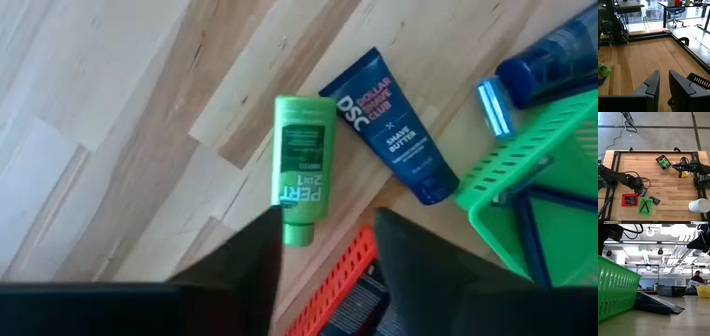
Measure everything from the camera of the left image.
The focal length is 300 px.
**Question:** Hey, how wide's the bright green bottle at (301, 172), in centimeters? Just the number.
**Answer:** 3.6

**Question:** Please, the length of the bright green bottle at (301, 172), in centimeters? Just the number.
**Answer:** 9.5

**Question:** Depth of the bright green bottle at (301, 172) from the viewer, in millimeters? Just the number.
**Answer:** 185

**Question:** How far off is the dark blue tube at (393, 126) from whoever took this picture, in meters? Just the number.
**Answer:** 0.188

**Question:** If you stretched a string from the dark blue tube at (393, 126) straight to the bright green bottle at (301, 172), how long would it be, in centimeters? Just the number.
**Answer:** 6.4

